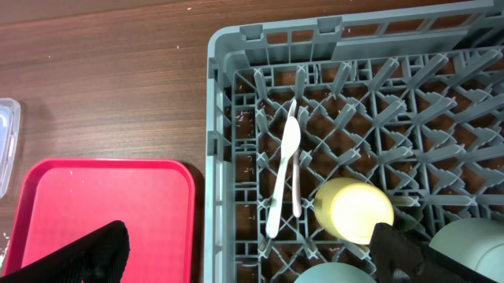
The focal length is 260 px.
Q: With col = 1 - int(2 * x / width), which index would the cup get, column 1 or column 0?
A: column 0
Q: Assuming grippers parked at each side edge of the image and the closer one picks things up, will the right gripper pick up the cup?
A: yes
